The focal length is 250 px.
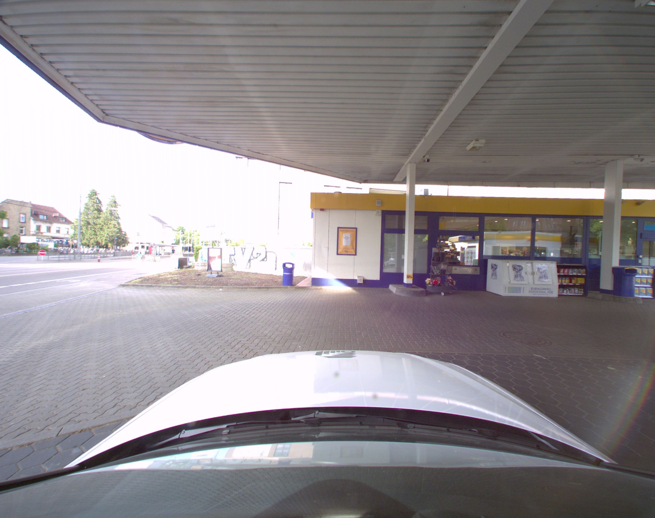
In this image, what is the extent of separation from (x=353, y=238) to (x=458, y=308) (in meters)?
4.30

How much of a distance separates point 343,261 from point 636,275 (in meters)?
10.2

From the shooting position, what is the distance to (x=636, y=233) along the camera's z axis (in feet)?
29.6

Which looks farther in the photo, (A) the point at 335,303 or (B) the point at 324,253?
(B) the point at 324,253

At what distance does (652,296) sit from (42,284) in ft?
83.4

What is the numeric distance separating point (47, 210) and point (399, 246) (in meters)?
102

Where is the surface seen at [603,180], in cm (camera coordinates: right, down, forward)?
(935, -260, 843)

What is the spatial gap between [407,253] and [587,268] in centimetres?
697

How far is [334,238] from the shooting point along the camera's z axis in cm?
937

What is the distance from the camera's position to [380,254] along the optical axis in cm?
931

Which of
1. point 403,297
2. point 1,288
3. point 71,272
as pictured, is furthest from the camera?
point 71,272

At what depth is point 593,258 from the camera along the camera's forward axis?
908 cm

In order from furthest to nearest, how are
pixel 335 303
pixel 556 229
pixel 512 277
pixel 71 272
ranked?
pixel 71 272 > pixel 556 229 > pixel 512 277 > pixel 335 303

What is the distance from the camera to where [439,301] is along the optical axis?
7.24 metres

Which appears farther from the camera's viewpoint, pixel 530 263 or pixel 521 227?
pixel 521 227

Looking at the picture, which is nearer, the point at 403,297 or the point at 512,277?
the point at 403,297

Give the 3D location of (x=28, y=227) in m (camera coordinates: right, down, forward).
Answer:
(-75.90, -7.35, 61.21)

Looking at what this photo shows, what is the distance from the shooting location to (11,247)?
124 feet

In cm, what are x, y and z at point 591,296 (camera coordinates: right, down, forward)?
(888, 132, 839)

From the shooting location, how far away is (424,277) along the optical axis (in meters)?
9.30

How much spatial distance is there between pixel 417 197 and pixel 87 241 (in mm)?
83400

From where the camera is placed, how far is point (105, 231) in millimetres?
62022

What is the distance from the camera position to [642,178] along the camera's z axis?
32.8ft
